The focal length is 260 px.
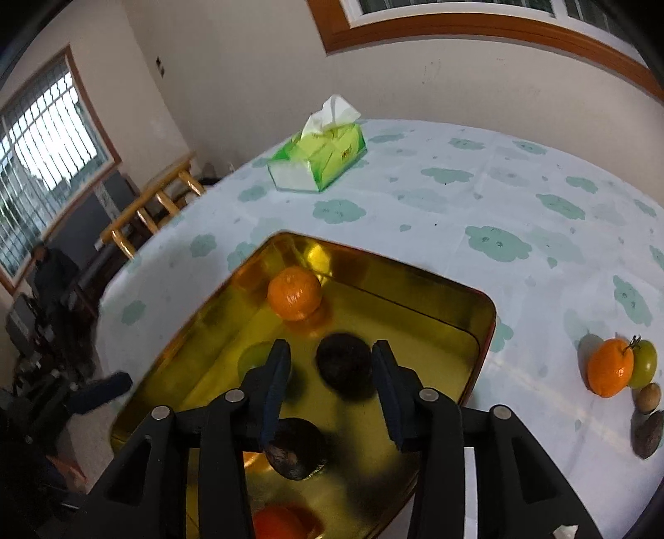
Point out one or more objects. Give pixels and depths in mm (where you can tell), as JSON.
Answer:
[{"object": "tray", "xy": [457, 299], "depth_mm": 133}, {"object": "green tomato", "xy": [644, 363]}]

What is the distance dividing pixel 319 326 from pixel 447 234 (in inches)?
5.68

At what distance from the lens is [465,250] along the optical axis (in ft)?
0.659

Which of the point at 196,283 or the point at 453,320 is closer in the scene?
the point at 453,320

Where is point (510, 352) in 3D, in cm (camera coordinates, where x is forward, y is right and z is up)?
(13.6, 12.1, -4.7)

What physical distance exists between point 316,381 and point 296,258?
0.103 metres

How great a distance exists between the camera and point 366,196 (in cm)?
29.4

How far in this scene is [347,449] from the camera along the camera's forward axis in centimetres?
13.0

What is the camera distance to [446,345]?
6.04 inches

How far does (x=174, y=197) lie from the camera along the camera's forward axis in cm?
205.4

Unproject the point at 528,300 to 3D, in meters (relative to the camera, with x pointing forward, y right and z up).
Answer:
(0.153, 0.152, -0.014)

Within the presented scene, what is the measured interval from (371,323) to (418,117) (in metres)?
0.725

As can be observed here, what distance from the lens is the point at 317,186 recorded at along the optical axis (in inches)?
12.73

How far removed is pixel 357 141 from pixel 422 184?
0.448ft

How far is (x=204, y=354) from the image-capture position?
18.5 cm

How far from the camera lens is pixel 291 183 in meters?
0.346

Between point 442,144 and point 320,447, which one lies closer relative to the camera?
point 320,447

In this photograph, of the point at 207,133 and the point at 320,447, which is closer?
the point at 320,447
